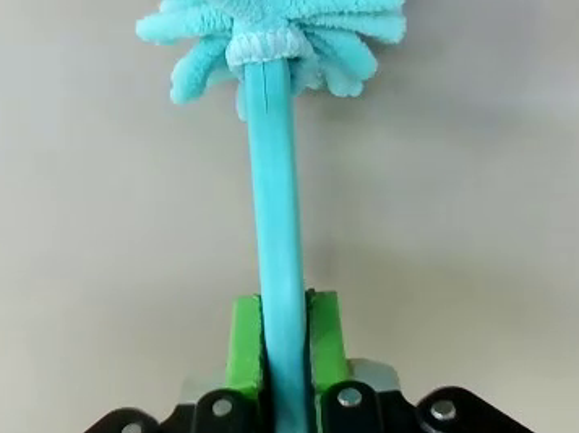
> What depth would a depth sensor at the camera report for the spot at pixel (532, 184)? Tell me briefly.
Close to 8.1 inches.
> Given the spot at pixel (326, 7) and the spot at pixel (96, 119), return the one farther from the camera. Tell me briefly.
The spot at pixel (96, 119) sits farther back.
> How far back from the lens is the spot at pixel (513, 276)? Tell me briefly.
Somewhere near 8.4 inches.
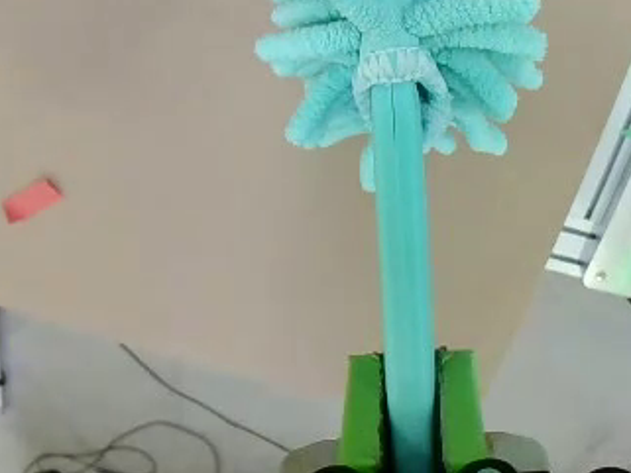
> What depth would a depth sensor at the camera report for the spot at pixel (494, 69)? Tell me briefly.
Close to 5.6 inches.
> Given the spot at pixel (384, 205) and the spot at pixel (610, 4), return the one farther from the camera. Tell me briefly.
The spot at pixel (610, 4) sits farther back.
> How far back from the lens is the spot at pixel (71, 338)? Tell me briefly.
Somewhere near 66.2 inches.
